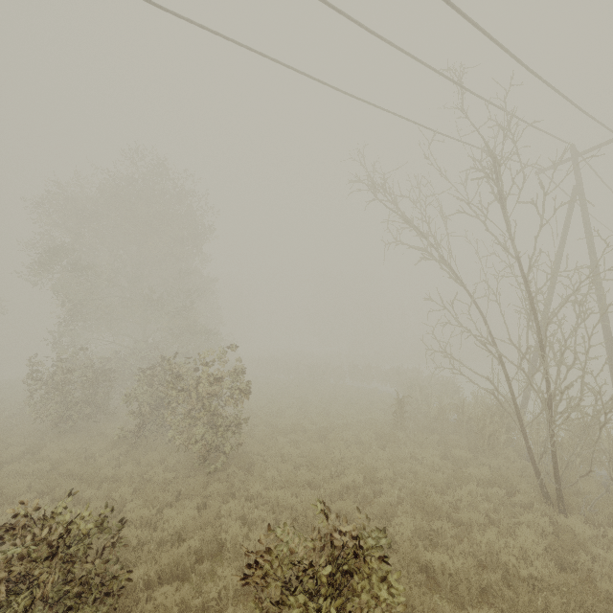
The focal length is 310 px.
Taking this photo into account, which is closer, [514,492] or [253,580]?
[253,580]

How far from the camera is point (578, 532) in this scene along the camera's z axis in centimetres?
656

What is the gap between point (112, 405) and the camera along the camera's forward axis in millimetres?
19828

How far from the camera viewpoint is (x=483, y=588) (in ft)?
18.4

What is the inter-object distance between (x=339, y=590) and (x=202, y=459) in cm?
705

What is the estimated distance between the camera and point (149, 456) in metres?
10.8

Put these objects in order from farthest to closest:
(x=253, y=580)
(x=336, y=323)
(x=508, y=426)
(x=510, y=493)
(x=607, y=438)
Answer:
(x=336, y=323)
(x=508, y=426)
(x=607, y=438)
(x=510, y=493)
(x=253, y=580)

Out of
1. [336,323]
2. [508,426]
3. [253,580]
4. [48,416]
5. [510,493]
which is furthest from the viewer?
[336,323]

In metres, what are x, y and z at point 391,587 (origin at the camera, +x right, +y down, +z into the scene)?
(0.98, 3.25, 3.54)

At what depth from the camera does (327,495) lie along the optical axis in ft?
28.9

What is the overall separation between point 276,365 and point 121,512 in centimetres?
2535

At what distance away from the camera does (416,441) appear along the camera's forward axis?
12.7 meters

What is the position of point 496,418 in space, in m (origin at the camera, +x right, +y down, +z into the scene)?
(6.85, 4.02, 11.05)

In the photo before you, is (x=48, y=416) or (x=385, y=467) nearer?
(x=385, y=467)

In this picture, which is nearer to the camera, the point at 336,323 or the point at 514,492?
the point at 514,492

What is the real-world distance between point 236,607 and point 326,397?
15519mm

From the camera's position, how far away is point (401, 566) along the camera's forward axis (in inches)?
234

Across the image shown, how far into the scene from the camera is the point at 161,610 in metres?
4.99

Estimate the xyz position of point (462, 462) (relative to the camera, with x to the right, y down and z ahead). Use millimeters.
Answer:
(5388, 5388, 10609)

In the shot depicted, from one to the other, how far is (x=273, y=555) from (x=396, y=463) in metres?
7.67

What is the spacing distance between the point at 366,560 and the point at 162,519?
615 centimetres

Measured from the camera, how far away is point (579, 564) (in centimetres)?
581

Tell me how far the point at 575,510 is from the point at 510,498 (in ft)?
4.95
